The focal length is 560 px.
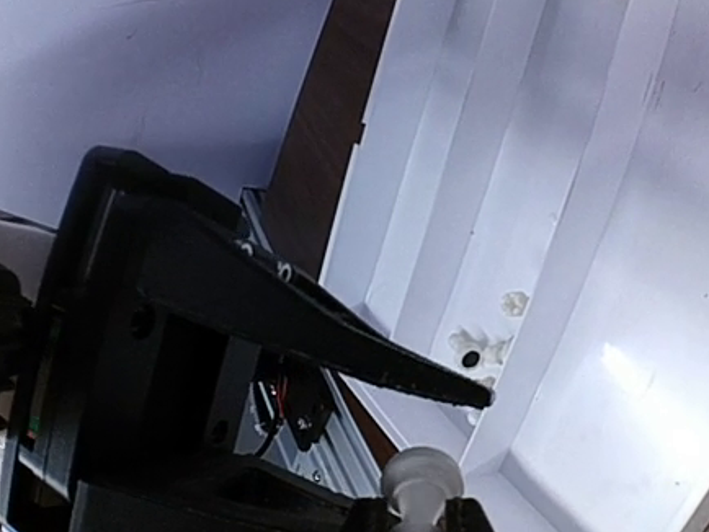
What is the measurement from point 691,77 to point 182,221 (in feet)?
0.63

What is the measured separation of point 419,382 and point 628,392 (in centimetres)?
14.3

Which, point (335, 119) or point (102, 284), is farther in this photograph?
point (335, 119)

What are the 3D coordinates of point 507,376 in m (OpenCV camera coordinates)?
(0.066, 0.049, 0.233)

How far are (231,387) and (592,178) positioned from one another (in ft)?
0.50

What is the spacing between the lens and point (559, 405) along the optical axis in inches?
9.35

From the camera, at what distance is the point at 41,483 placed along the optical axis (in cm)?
11.5

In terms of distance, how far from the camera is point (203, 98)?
54.7 cm

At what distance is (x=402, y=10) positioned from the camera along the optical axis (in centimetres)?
30.3

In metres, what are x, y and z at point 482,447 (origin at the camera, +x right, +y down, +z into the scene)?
(0.060, 0.087, 0.250)

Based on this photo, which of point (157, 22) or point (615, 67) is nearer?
point (615, 67)

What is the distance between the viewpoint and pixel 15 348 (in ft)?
0.36

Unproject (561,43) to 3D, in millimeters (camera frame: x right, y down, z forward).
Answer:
(100, -109, 242)

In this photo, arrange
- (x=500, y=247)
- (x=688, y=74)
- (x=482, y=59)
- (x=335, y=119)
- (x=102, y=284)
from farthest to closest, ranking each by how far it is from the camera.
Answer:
1. (x=335, y=119)
2. (x=500, y=247)
3. (x=482, y=59)
4. (x=688, y=74)
5. (x=102, y=284)

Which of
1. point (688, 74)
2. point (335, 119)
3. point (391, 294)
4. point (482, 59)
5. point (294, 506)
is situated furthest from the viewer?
point (335, 119)

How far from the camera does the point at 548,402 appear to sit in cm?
24.3

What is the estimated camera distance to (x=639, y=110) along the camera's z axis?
0.652ft

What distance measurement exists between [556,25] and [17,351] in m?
0.26

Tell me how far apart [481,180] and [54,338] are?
0.23 m

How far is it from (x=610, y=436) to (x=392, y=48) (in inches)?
9.54

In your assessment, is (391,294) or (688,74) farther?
(391,294)

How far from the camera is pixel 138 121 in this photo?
537 mm

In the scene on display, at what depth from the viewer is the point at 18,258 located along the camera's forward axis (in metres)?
0.14
